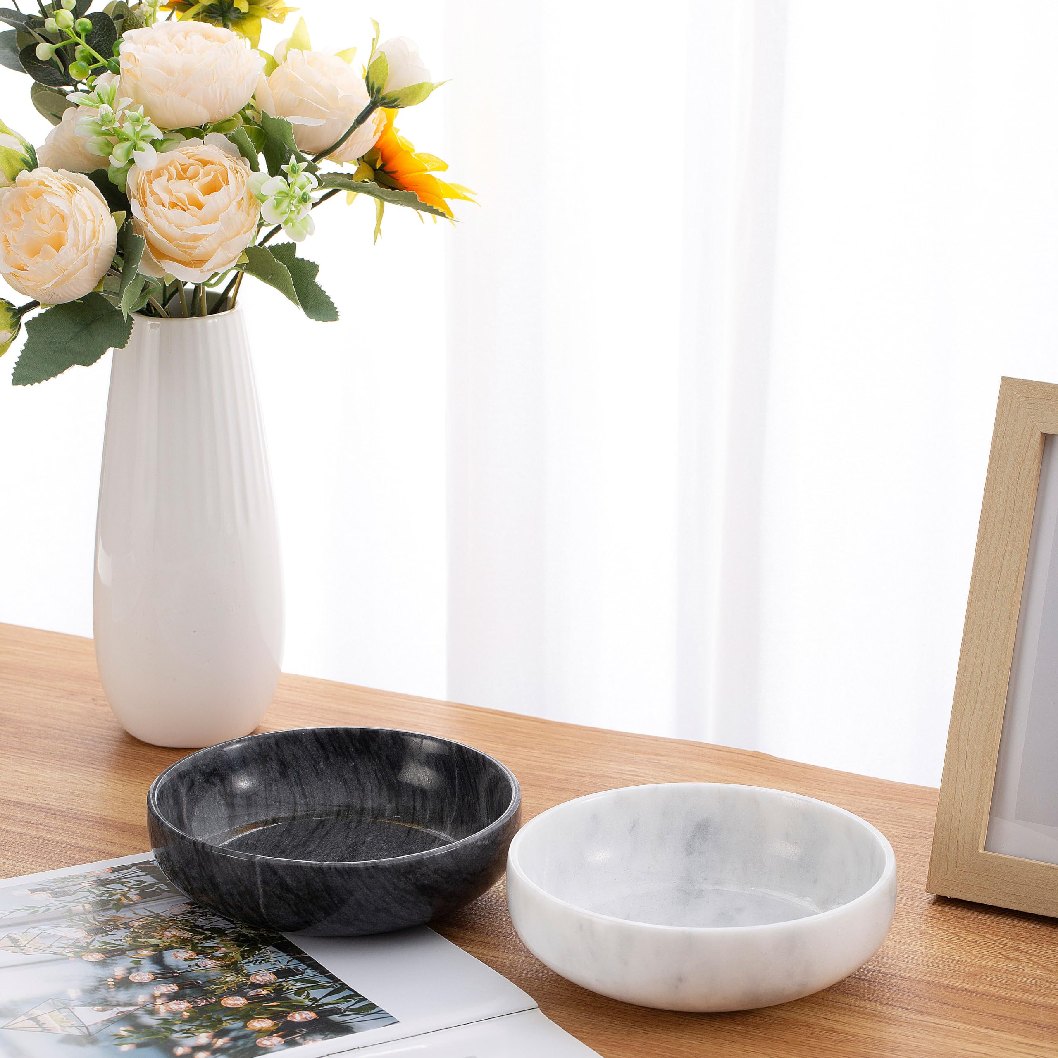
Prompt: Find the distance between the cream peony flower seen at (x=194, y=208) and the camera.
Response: around 79.4 centimeters

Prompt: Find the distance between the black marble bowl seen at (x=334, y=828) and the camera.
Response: around 82.5 centimeters

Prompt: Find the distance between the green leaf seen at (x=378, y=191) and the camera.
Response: around 85.7 centimeters

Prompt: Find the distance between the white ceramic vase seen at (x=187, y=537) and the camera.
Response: around 89.4 centimeters

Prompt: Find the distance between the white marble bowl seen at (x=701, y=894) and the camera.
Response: around 76.4 centimeters

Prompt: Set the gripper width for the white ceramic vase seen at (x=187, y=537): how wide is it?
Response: around 8.6 centimeters

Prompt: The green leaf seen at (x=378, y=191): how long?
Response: around 6.0 centimeters

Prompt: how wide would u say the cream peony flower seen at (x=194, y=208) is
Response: around 6.3 centimeters

